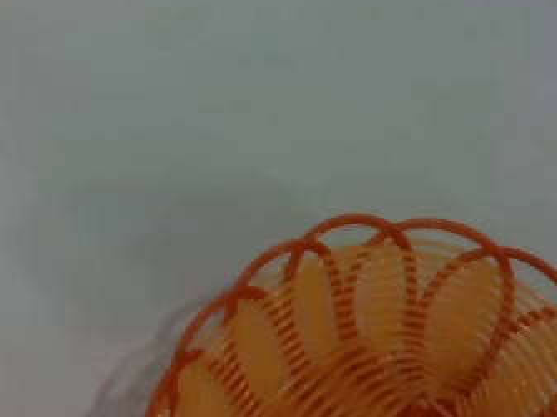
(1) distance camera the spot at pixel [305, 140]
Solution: ~40.4 centimeters.
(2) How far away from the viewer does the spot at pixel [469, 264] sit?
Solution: ~33.2 centimeters.
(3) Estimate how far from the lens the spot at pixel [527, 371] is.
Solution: ~33.0 centimeters.
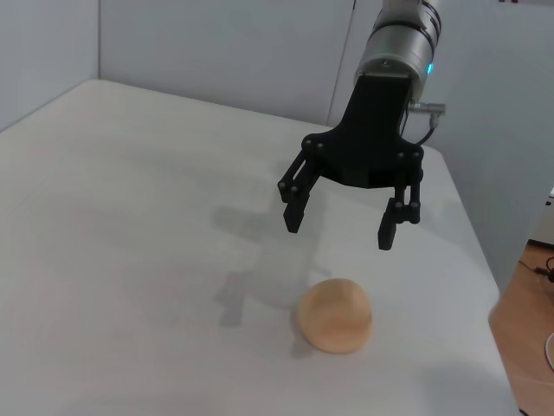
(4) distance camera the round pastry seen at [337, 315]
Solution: ~43.3 centimeters.
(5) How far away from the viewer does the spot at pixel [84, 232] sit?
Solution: ~49.3 centimeters.
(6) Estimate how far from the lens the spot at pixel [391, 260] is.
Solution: ~55.0 centimeters.
